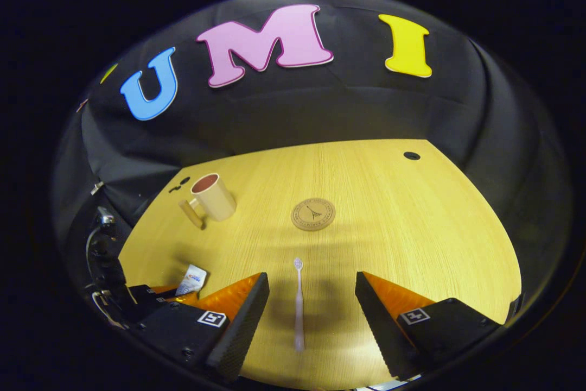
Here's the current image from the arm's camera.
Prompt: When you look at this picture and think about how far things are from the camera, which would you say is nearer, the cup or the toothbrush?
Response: toothbrush

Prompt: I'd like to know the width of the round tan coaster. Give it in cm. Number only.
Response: 8.8

